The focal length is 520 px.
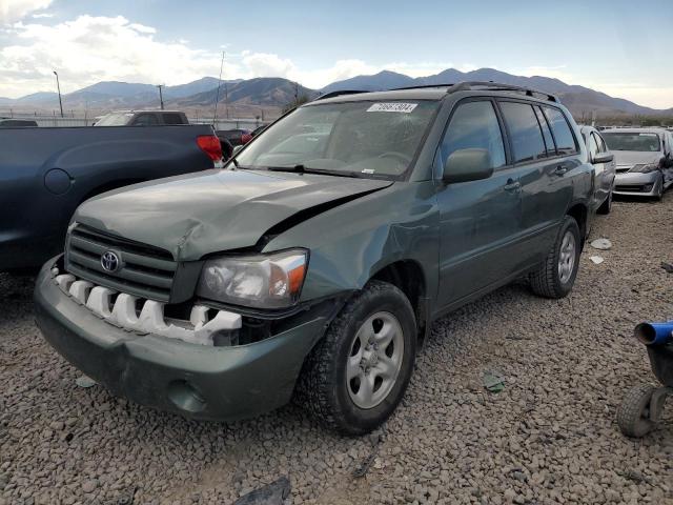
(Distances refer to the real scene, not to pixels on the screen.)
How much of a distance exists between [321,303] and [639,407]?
1690mm

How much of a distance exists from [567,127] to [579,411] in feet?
9.74

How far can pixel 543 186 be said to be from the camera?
409 centimetres

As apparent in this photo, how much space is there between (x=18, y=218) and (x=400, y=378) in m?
2.99

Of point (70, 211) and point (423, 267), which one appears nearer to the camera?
point (423, 267)

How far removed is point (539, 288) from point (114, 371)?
3.70 m

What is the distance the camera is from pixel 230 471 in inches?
94.4

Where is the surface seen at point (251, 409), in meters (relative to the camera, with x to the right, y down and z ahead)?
(-0.35, 0.66, 2.17)

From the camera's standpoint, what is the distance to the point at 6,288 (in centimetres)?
477

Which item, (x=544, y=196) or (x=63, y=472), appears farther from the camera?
(x=544, y=196)

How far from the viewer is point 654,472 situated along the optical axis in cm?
240

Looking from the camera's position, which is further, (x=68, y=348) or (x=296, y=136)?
(x=296, y=136)

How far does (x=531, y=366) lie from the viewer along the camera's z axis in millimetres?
3457

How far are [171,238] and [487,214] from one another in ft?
6.71

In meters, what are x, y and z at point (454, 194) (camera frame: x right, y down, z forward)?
(0.70, -0.35, 3.09)

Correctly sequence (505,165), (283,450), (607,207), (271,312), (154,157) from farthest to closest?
1. (607,207)
2. (154,157)
3. (505,165)
4. (283,450)
5. (271,312)

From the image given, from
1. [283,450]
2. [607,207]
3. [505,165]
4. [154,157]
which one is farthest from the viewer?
[607,207]

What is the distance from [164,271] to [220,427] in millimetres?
970

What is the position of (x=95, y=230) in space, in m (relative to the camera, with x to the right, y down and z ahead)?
(-1.21, -0.11, 2.61)

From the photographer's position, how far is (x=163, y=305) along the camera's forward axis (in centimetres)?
224

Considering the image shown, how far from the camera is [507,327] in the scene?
4.11 meters

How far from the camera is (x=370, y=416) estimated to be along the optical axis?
258 centimetres

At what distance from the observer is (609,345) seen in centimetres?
377
